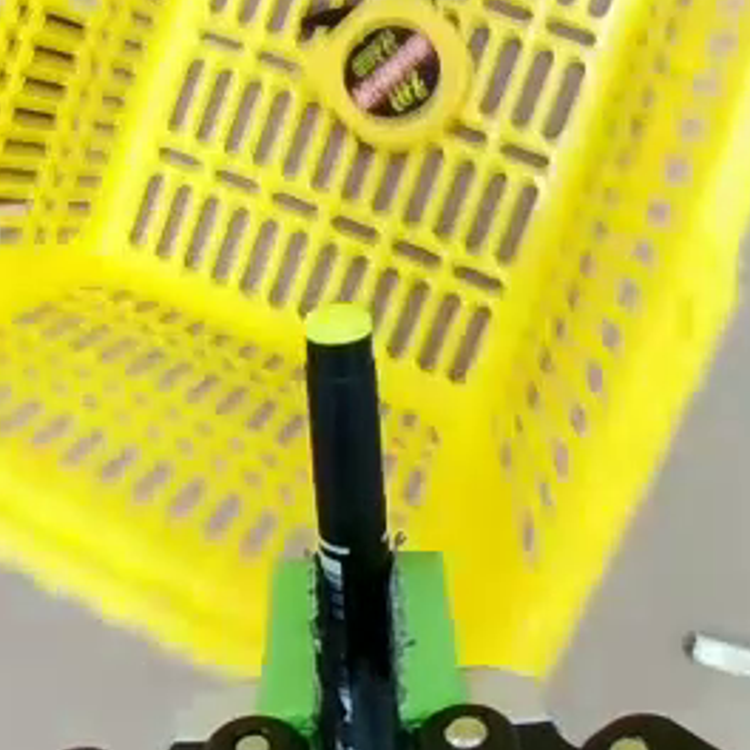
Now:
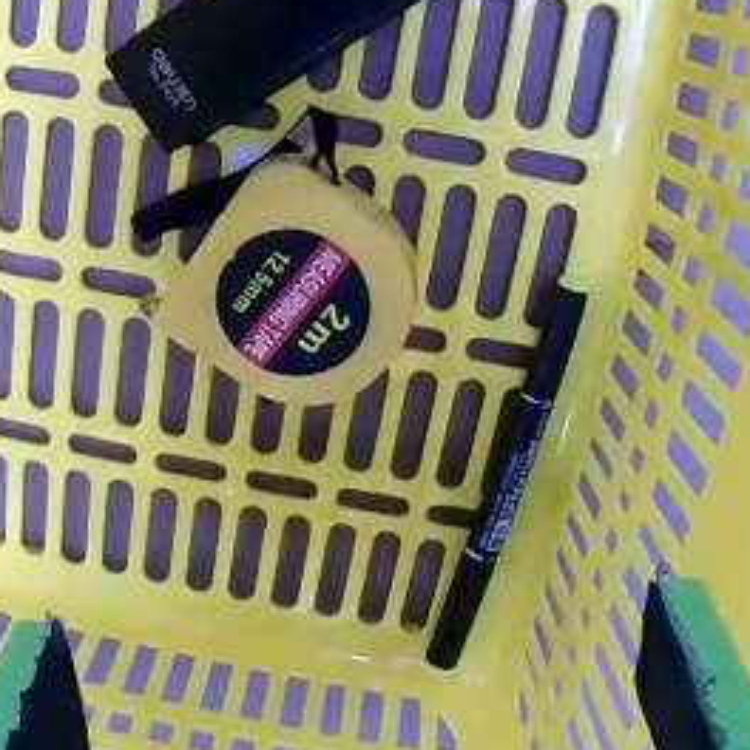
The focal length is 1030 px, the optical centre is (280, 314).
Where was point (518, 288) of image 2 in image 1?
[540, 111]
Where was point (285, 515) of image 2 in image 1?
[352, 254]
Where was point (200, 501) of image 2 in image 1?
[294, 233]
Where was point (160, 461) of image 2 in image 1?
[274, 198]
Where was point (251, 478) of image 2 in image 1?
[334, 220]
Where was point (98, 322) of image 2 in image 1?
[258, 88]
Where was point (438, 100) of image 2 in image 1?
out of view
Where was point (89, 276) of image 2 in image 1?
[260, 56]
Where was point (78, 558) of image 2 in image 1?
[194, 267]
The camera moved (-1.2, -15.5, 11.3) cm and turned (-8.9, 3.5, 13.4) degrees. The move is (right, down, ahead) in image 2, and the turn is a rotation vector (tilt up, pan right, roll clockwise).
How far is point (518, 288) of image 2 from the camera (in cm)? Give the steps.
Same point in image 1: (540, 111)
Lens distortion: too large to triangulate
Estimated depth ≈ 27.5 cm
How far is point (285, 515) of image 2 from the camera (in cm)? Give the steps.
Same point in image 1: (352, 254)
Lens distortion: small
Corrected for the turn = (352, 254) rotated by (8.9, -3.5, -13.4) degrees = (255, 84)
Disparity in y = 84 - 515 = -431 px
Pixels from centre = 84 - 314 = -230 px
Depth = (focal length × move down - pixels from centre × move ahead) / disparity = (1030 × (-15.5) - (-230) × 11.3) / (-431) = (-15965 - (-2599)) / (-431) = -13366 / (-431) = 31.0 cm
